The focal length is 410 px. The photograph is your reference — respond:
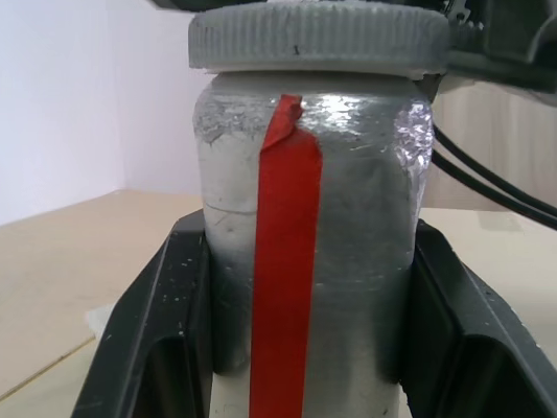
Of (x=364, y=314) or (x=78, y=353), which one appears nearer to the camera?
(x=364, y=314)

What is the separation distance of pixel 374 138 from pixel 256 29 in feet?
0.078

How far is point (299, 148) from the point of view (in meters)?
0.062

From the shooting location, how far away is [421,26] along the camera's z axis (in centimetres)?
6.2

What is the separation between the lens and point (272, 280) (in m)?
0.067

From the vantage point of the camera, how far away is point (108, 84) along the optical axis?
75.5cm

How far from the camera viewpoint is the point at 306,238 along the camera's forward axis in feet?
0.212

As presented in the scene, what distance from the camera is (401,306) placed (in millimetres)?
74

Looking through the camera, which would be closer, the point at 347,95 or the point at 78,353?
the point at 347,95

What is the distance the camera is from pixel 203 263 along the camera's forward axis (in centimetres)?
6.9

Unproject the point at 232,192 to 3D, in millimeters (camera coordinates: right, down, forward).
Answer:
(-7, -3, 66)

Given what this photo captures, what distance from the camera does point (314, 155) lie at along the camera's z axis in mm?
61

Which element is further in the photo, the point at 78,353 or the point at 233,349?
the point at 78,353

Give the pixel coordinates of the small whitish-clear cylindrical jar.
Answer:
(311,258)

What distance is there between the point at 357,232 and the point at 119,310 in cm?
3.9

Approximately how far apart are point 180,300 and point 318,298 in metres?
0.022

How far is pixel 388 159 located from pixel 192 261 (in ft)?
0.116

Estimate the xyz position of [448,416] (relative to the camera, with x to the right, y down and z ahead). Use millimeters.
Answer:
(27, 33, 67)
